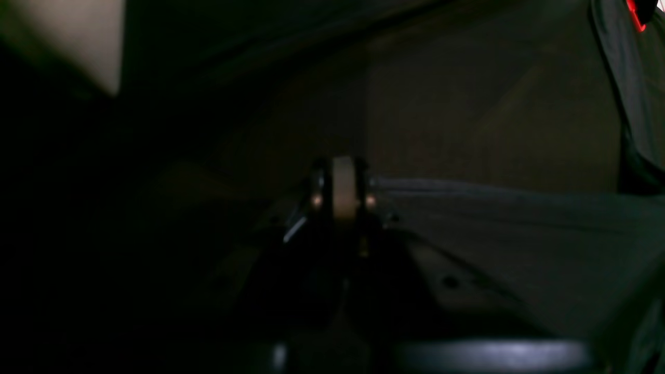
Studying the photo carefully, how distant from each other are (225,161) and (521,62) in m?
0.31

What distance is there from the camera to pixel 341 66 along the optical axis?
229 mm

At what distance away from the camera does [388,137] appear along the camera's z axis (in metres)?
0.24

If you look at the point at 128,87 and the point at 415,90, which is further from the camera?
the point at 415,90

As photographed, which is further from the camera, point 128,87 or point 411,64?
point 411,64

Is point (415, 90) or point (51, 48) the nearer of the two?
point (51, 48)

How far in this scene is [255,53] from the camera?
0.671ft

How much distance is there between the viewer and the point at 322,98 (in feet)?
0.73

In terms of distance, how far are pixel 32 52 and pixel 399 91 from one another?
250mm

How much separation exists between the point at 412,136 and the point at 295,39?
0.12m

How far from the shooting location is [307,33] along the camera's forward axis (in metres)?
0.21

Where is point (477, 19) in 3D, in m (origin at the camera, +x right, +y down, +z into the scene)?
(0.137, -0.167, 0.274)

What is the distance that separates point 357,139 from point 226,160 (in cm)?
10.2

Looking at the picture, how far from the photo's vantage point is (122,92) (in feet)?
0.59

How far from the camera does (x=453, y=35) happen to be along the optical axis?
0.870 feet

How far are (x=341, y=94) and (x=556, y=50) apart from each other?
26.3cm

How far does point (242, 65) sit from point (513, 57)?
268mm

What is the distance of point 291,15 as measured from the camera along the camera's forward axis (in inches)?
8.39

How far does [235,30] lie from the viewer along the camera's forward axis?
202 millimetres

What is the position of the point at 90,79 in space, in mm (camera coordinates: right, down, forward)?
(-156, -70, 175)

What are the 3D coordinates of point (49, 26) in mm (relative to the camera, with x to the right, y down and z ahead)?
(-177, -101, 169)
